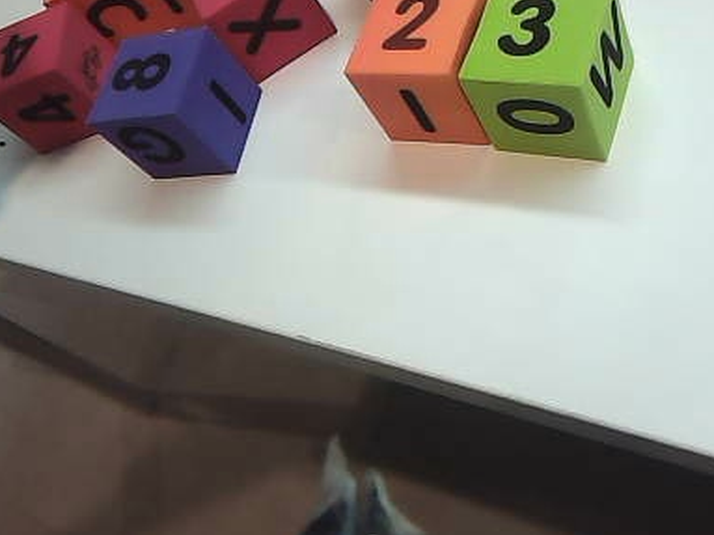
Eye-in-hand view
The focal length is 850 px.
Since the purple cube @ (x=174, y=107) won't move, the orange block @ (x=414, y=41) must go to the left in the image to meet it.
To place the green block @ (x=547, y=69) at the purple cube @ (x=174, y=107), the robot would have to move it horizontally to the left in the image.
